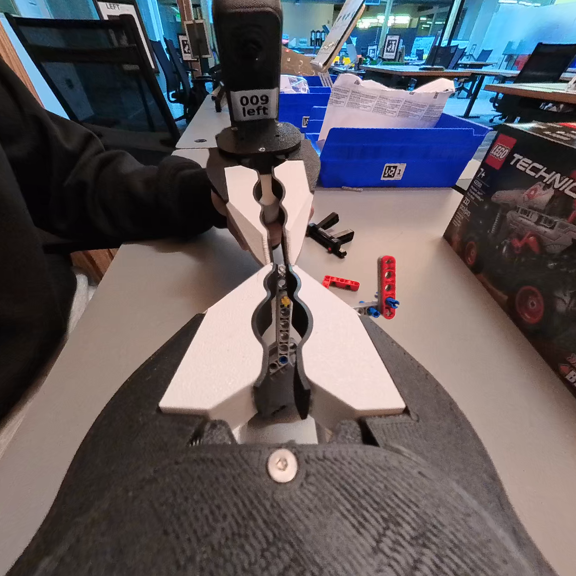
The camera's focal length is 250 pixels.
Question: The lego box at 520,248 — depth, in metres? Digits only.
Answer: 0.251

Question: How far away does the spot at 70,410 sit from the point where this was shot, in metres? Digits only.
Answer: 0.180

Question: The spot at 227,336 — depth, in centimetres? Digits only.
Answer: 8.4

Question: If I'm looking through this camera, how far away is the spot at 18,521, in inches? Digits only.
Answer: 5.4

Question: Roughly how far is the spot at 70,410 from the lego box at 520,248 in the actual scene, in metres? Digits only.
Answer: 0.409

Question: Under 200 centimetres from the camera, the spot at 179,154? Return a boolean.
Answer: True

